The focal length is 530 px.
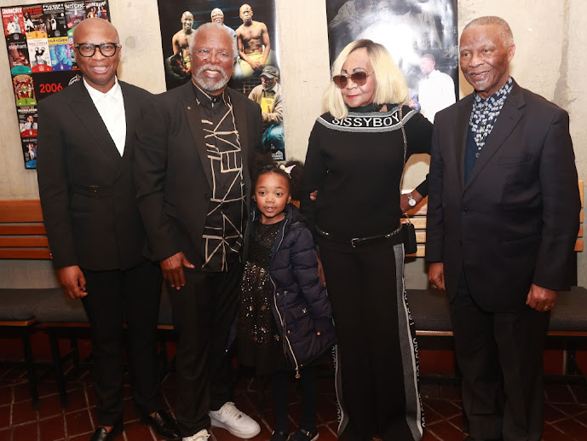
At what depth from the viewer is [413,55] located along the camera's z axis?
3.50 meters

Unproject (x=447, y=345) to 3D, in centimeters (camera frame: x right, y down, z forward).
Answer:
(108, 88, 370)

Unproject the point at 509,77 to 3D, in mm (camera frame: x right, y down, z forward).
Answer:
(994, -657, 2420)

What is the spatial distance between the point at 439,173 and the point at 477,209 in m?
0.33

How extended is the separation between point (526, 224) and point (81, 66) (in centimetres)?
237

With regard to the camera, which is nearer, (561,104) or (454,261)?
(454,261)

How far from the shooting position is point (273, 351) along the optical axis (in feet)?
9.41

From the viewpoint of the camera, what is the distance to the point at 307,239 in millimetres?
2817

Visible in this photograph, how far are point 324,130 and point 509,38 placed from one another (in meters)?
0.94

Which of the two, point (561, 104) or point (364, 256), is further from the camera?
point (561, 104)

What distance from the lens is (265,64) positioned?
369 centimetres

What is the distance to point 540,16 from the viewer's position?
3337 millimetres

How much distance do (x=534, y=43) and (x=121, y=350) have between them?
10.4 ft

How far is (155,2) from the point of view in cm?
373

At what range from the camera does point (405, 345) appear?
9.18ft

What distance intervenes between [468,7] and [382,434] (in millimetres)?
2679

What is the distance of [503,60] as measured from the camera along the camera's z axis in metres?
2.35

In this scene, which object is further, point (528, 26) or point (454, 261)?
point (528, 26)

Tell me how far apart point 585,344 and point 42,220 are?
4012 mm

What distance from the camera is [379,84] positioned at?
2599 mm

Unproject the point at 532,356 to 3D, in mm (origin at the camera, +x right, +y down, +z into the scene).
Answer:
(1151, 656, 2534)
